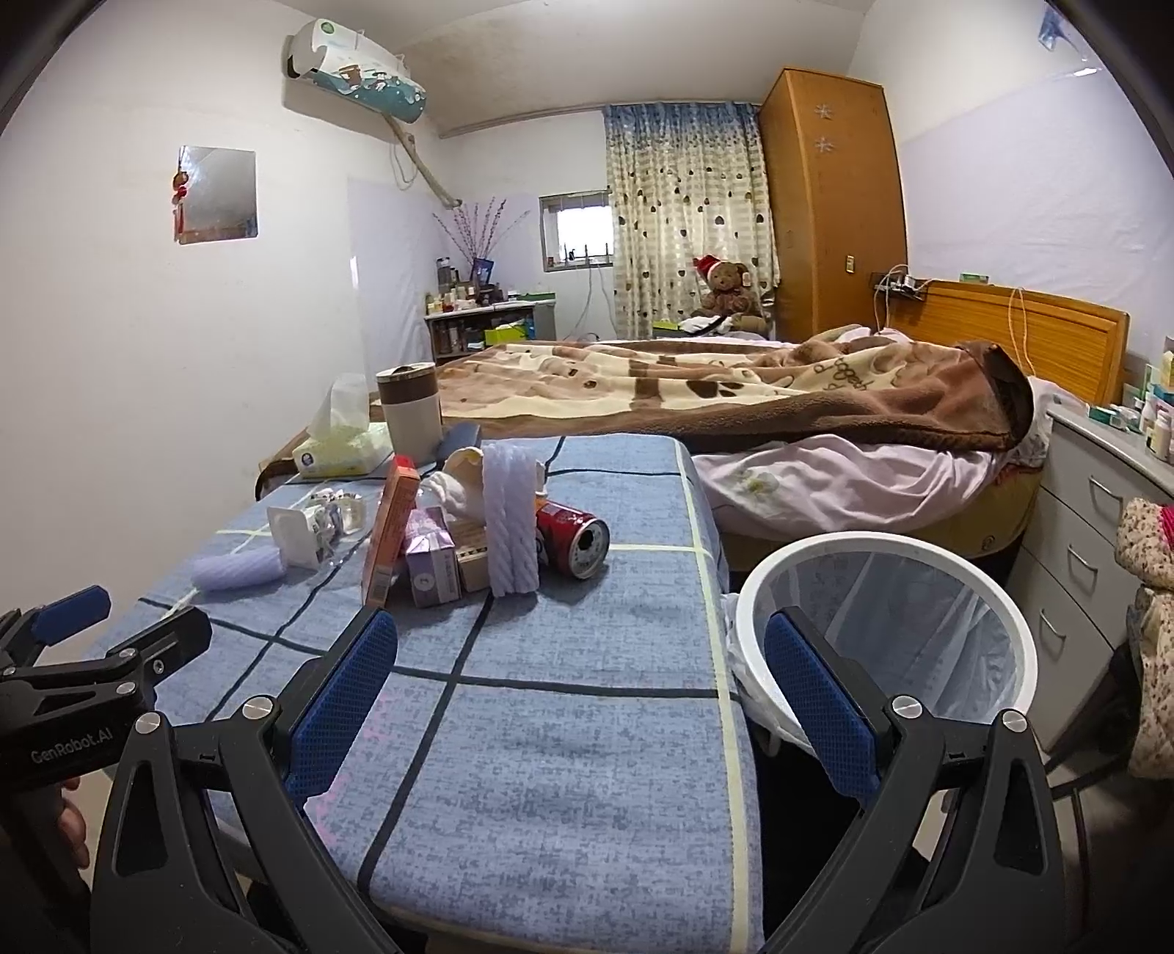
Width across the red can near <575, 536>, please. about 5.7 cm
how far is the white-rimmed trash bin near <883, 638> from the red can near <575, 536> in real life about 30.4 cm
